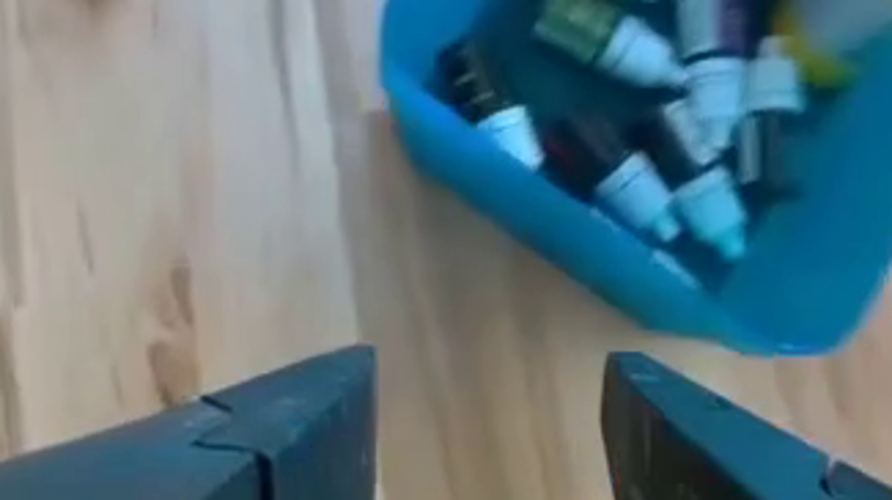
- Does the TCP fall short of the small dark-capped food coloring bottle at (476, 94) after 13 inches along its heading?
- No.
